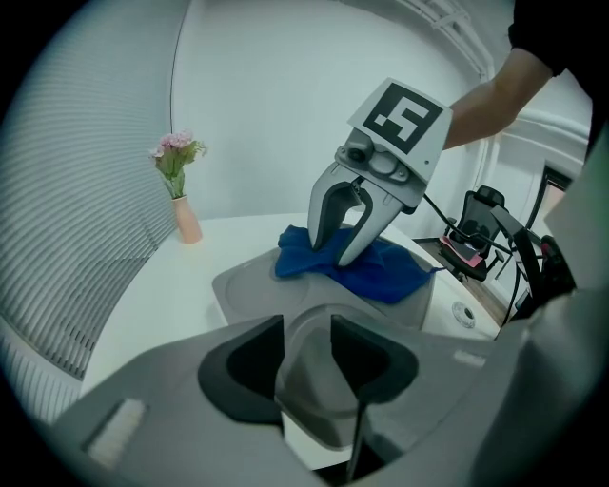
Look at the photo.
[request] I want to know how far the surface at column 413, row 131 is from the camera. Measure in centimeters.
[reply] 7.9 centimeters
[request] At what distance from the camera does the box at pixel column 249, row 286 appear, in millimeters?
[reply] 148 millimeters
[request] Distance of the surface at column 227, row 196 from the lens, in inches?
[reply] 36.8 inches
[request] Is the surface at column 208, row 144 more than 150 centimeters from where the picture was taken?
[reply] Nope
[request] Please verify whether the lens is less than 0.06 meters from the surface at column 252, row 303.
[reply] Nope
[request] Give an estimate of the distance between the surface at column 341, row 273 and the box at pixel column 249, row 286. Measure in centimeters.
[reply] 10.3 centimeters
